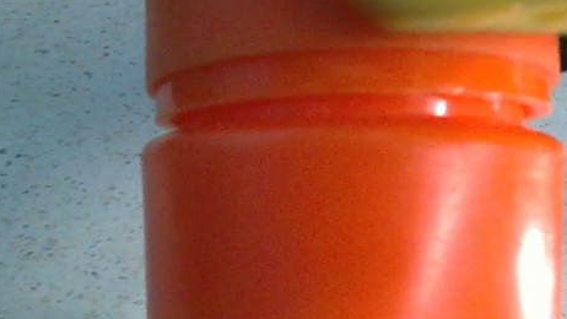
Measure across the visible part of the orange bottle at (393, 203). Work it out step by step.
True size: about 5.0 cm
Edge pixels: (145, 203), (562, 203)
Apparent size = 562 - 145 = 417 px
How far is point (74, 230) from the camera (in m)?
0.26
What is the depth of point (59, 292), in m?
0.24
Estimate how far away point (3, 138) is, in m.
0.27
